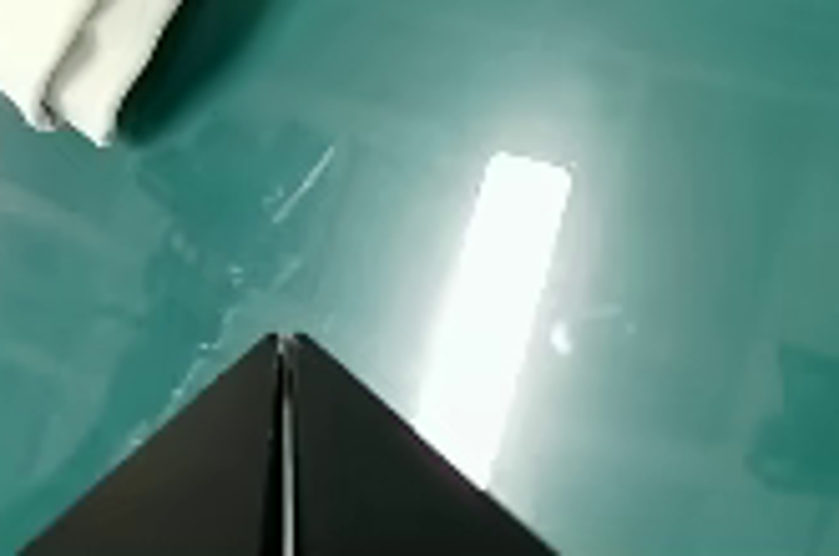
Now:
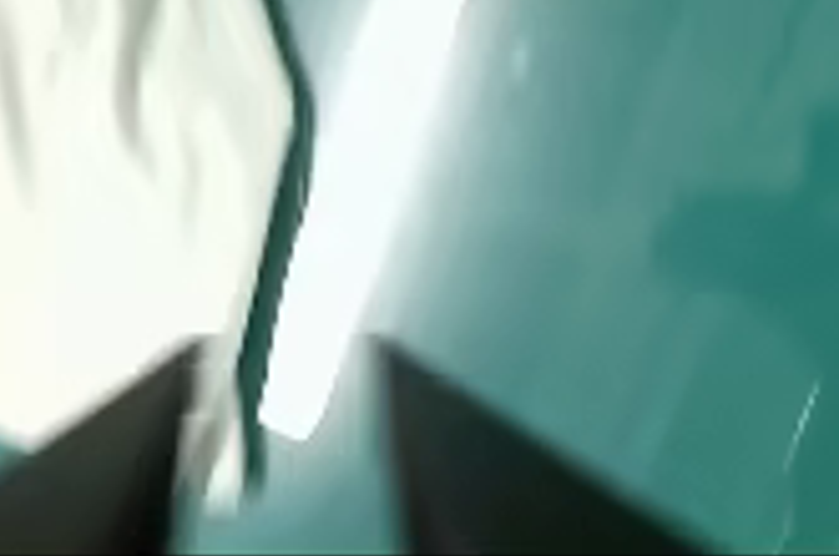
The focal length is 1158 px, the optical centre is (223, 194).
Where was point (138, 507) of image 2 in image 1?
on the gripper
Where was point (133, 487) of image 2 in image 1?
on the gripper
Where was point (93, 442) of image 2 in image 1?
on the gripper
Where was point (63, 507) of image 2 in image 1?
on the gripper
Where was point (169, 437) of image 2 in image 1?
on the gripper
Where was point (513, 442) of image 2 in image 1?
on the gripper
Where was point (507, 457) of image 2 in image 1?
on the gripper
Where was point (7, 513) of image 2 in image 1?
on the gripper
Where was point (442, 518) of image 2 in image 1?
on the gripper
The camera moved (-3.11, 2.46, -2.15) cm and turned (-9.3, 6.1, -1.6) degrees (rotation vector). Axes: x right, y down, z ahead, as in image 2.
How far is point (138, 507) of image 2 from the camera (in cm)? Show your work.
Same point in image 1: it moves with the camera, so can't triangulate
Depth ≈ 11.3 cm
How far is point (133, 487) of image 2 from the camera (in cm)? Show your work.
Same point in image 1: it moves with the camera, so can't triangulate
Depth ≈ 11.5 cm
